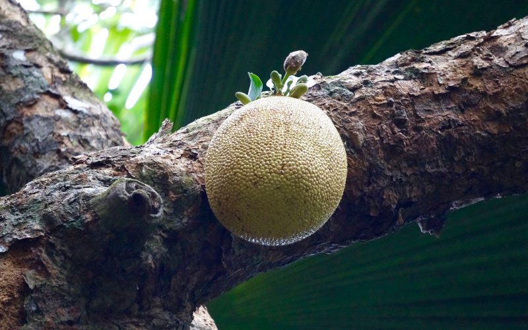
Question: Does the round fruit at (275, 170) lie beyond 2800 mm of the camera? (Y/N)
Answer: N.

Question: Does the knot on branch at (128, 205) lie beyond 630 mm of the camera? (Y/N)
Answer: Y.

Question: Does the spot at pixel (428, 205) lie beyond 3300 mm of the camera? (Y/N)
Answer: N.

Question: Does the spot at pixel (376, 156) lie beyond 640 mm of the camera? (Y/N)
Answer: Y.

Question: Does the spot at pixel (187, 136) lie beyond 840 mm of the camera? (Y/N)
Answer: Y.

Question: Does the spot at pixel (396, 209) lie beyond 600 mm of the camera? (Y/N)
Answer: Y.

